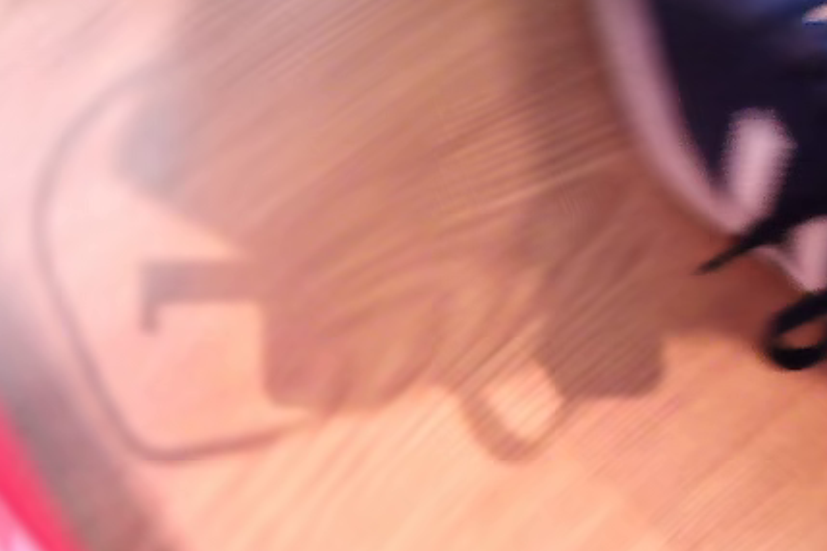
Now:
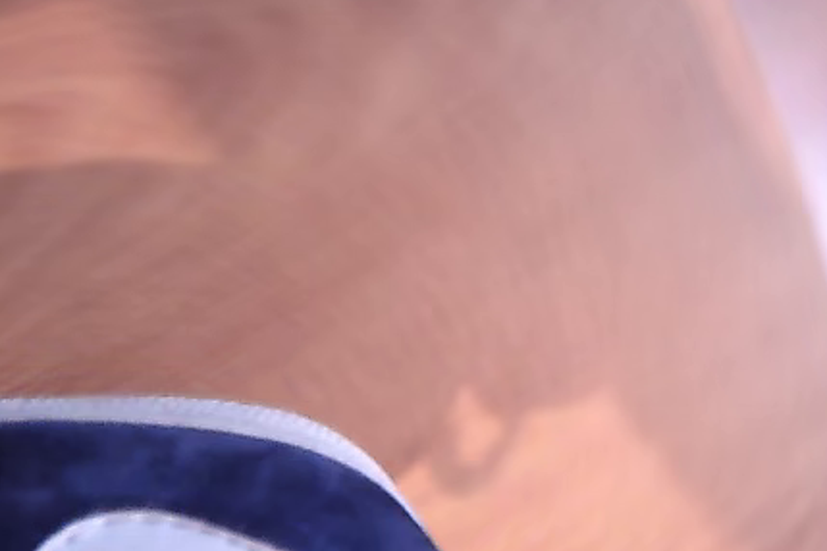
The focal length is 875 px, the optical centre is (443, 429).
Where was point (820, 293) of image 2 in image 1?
out of view
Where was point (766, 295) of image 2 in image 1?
out of view
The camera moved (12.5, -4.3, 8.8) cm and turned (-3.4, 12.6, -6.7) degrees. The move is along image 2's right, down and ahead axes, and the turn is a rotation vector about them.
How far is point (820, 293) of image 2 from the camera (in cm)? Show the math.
Same point in image 1: out of view, so can't triangulate
Estimated depth ≈ 26.4 cm
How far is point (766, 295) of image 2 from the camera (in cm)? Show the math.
Same point in image 1: out of view, so can't triangulate
Estimated depth ≈ 25.9 cm
